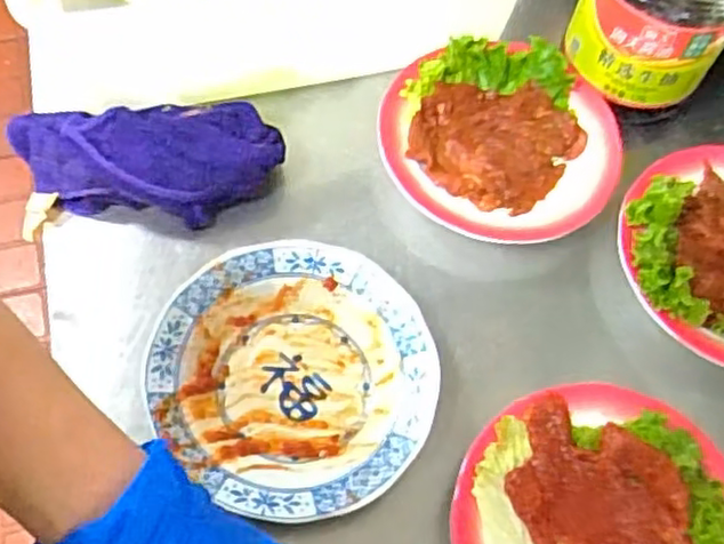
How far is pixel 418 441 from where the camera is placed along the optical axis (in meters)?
0.44

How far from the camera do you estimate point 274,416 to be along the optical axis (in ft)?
1.50

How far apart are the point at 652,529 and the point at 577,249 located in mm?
194

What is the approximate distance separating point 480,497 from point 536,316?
0.15 m

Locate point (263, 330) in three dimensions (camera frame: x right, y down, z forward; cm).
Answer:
(-6.2, 3.7, 48.0)

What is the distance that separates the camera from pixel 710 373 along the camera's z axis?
1.637ft

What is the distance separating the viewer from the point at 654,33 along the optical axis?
0.50 meters

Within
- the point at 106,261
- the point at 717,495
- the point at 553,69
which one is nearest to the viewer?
the point at 717,495

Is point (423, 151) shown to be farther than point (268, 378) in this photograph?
Yes

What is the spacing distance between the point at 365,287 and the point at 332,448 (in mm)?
102

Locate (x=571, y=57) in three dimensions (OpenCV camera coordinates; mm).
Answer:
(152, -155, 558)

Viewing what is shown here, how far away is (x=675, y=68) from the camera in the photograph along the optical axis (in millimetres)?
523

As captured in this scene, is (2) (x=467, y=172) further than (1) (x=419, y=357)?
Yes

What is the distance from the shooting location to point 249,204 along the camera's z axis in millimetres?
531

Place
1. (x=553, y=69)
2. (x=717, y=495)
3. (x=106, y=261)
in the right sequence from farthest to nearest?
(x=553, y=69) > (x=106, y=261) > (x=717, y=495)

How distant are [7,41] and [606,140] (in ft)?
4.16

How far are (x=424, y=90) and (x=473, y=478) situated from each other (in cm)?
26.7

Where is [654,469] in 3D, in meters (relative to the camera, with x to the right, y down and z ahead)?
(0.167, 0.112, 0.438)

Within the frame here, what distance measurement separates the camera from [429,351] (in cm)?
46.6

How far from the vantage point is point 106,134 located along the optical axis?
498mm

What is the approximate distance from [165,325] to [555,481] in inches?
9.59

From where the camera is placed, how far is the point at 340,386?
47.2 centimetres

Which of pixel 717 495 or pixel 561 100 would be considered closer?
pixel 717 495
